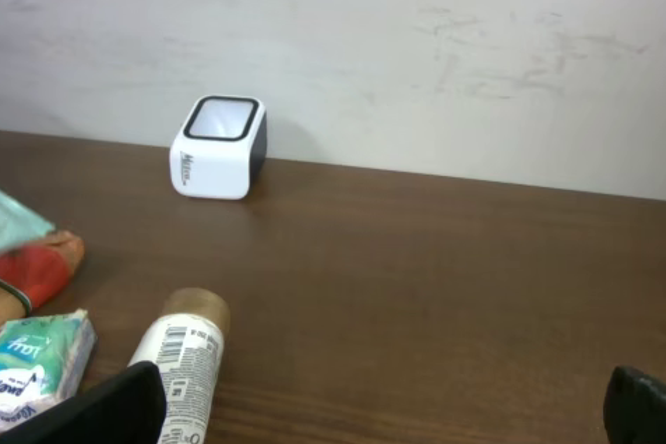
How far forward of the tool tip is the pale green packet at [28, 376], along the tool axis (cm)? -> 12.5 cm
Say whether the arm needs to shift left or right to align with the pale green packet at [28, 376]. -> Left
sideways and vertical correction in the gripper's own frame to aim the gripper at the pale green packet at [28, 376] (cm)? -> Left: 20.5 cm, then down: 11.8 cm
